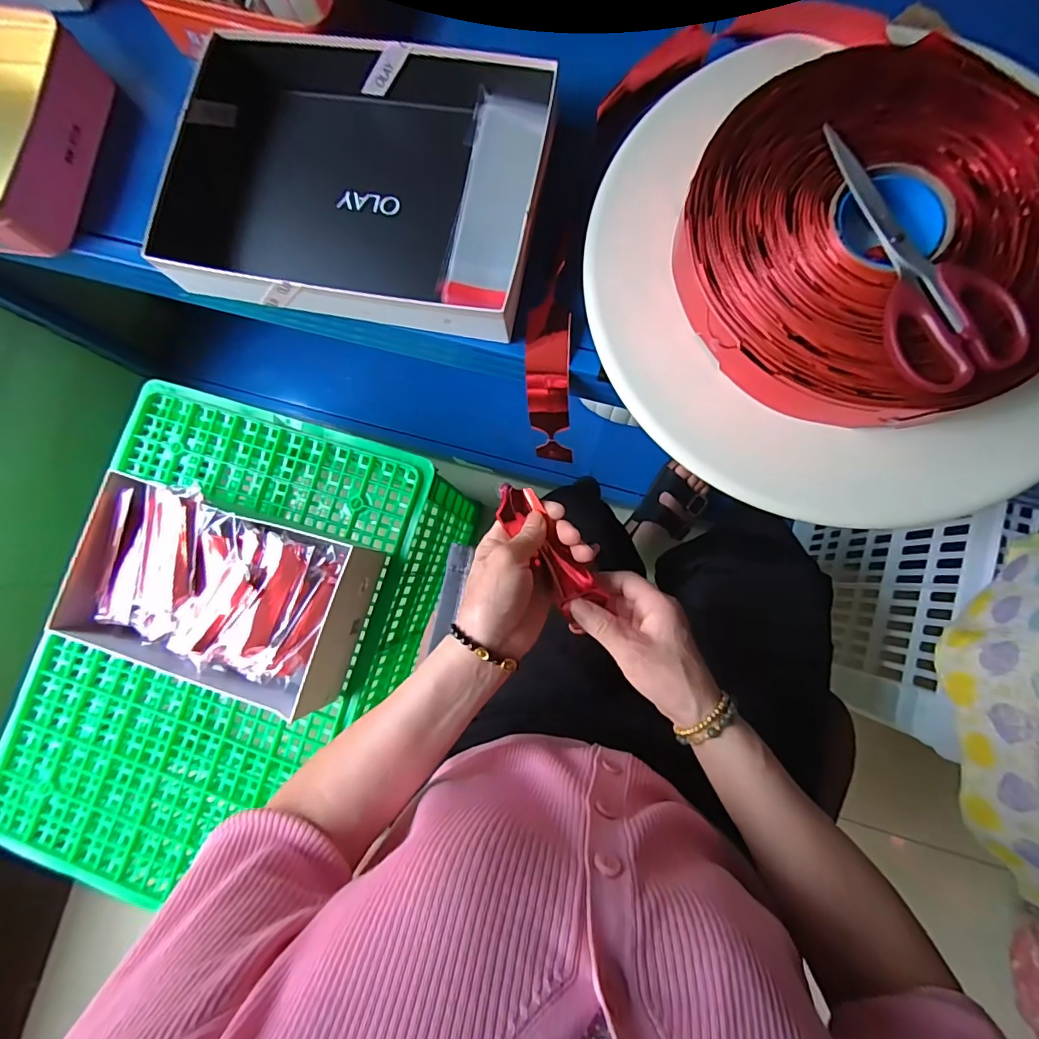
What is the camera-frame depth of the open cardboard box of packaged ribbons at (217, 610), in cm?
60.2
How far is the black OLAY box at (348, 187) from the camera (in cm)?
42.2
